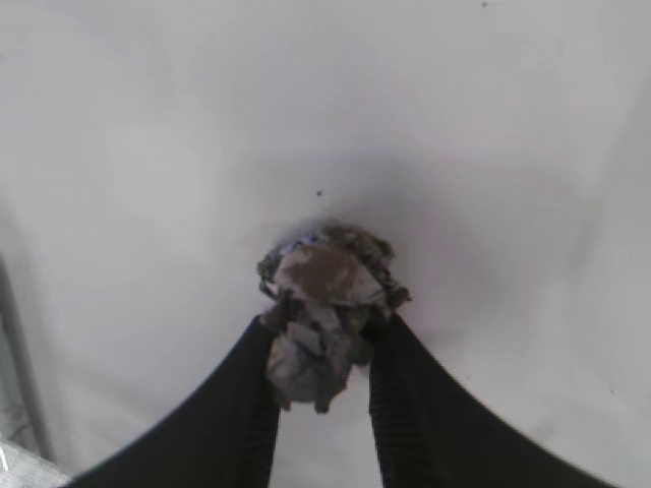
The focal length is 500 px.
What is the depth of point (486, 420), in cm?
7.5
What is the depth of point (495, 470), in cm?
6.2
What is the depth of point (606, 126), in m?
0.110
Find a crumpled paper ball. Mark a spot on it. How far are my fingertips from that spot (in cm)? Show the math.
Where the fingertips would meet: at (322, 329), depth ~ 12.1 cm
Crumpled paper ball: at (323, 305), depth ~ 9.6 cm
Forward = object depth - fingertip depth = 9.6 - 12.1 = -2.5 cm
Right of the fingertips ~ 0.0 cm
Down from the fingertips ~ -1.0 cm
Straight-line distance = sqrt(forward**2 + right**2 + down**2) = sqrt((-2.5)**2 + 0.0**2 + (-1.0)**2) = 2.7 cm
